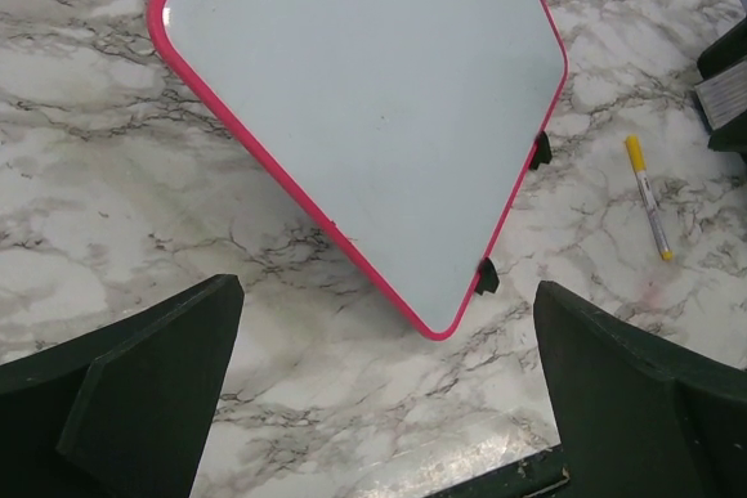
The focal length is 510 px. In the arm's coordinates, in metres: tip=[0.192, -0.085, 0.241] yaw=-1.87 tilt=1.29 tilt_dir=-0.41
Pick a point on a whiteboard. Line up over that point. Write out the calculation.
Whiteboard: pixel (378, 53)
Going straight down, the gripper lands at: (274, 377)
Offset right in the image: about 0.030 m
Offset up in the image: about 0.188 m
Image right, in the arm's axes = (cos(yaw), sin(yaw)) = (cos(-1.87), sin(-1.87)) = (-0.295, -0.956)
Image up, in the arm's axes = (-sin(yaw), cos(yaw)) = (0.956, -0.295)
Move = offset right * image right + offset up * image up = 0.030 * (-0.295, -0.956) + 0.188 * (0.956, -0.295) = (0.171, -0.084) m
Target = tip + move = (0.192, -0.085) + (0.171, -0.084) = (0.363, -0.169) m
Length of the move = sqrt(0.171^2 + (-0.084)^2) = 0.191 m
Lined up before moving (within 0.02 m)? 0.191 >= 0.02, so no
